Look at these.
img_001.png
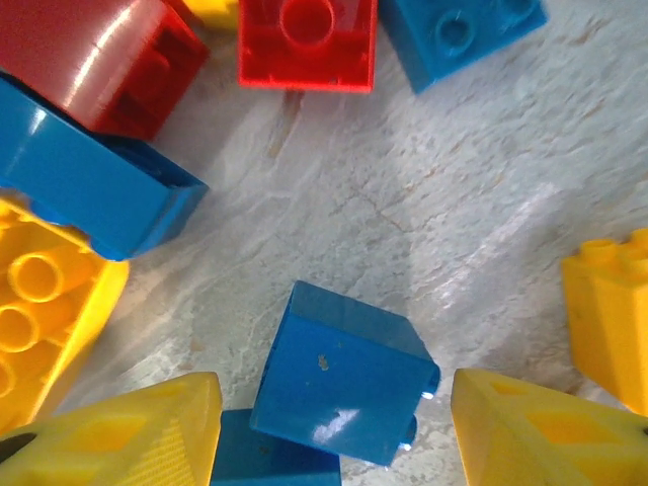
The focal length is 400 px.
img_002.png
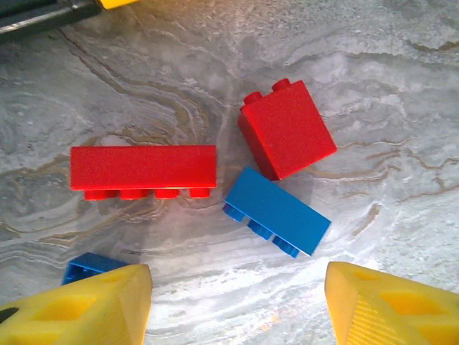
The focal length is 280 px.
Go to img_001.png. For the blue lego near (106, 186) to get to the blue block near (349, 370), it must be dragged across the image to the right.
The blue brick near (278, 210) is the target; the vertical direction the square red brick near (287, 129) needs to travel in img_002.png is down.
